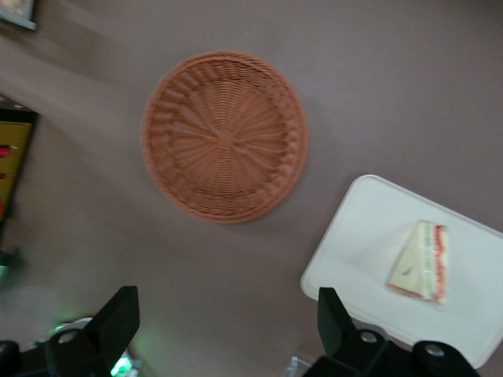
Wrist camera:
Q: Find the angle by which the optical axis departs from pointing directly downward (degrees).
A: 12 deg.
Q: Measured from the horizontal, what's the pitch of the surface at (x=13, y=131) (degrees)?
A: 88 deg.
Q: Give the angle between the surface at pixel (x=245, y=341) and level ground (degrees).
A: 0 deg.
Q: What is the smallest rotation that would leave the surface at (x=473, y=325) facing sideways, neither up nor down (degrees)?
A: 90 deg.
